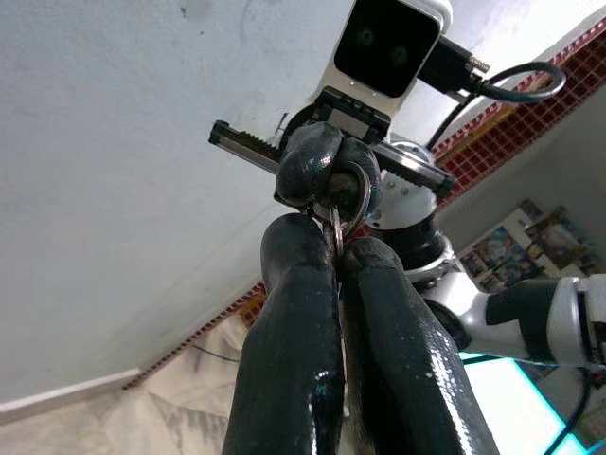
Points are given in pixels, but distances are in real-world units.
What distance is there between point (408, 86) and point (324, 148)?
10.4 centimetres

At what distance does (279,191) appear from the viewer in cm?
10.1

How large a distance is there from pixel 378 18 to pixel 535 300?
0.23 meters

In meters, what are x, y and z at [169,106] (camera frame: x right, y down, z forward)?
(-0.151, -0.131, 0.419)

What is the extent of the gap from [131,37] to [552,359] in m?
0.42

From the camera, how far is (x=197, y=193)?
23.91 inches

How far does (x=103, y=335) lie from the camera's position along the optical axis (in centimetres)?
85.8

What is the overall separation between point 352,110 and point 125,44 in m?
0.25

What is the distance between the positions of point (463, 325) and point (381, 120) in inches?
7.59

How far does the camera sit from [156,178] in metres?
0.51

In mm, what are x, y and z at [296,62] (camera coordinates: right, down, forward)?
(-13, -211, 492)

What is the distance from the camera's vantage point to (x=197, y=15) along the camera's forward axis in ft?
1.15

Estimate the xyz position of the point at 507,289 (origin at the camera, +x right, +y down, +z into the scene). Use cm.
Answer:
(15.8, 5.0, 30.3)

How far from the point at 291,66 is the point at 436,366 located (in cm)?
48.9

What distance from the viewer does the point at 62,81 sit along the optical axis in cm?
32.1

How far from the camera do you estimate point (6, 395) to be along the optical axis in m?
0.80

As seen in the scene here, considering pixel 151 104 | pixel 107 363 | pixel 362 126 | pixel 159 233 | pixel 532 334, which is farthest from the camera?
pixel 107 363

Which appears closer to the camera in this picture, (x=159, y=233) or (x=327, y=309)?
(x=327, y=309)

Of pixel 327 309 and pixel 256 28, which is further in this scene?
pixel 256 28

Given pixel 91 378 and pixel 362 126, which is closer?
pixel 362 126

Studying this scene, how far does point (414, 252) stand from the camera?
308mm

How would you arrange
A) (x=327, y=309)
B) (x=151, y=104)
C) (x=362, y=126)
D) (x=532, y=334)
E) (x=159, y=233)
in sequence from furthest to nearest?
1. (x=159, y=233)
2. (x=151, y=104)
3. (x=532, y=334)
4. (x=362, y=126)
5. (x=327, y=309)

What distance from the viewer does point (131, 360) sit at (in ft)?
3.72
